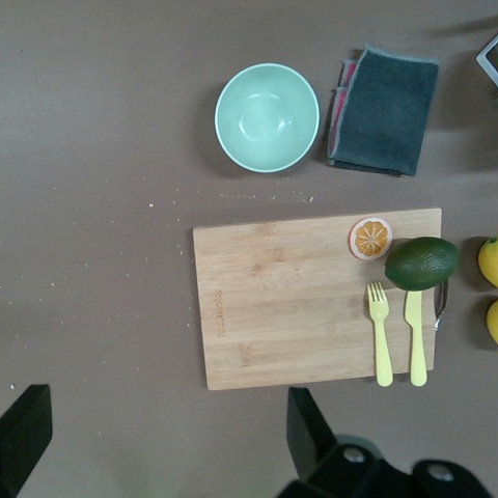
Set the gripper width for the orange slice: how wide is it?
Answer:
5.7 centimeters
